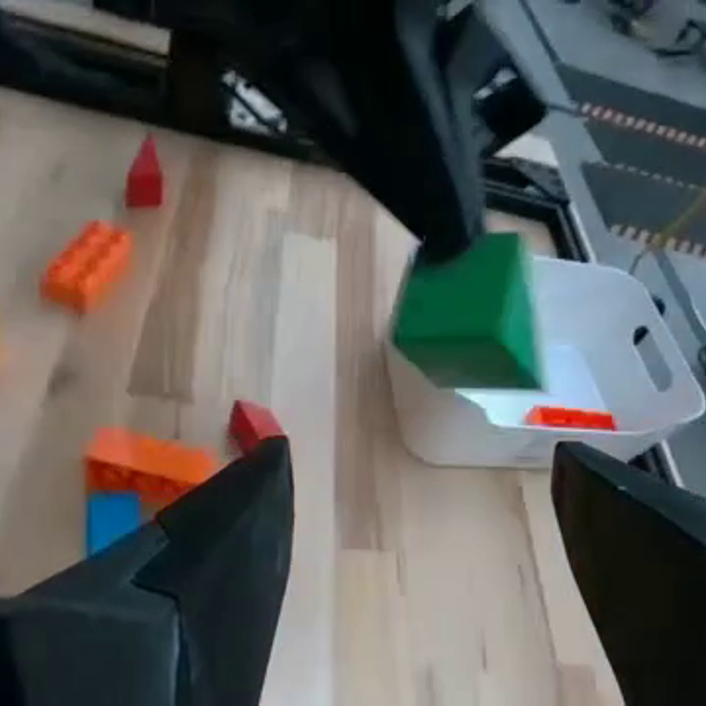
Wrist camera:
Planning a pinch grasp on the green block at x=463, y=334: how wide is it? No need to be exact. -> 3 cm
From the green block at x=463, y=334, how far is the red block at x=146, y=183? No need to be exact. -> 41 cm
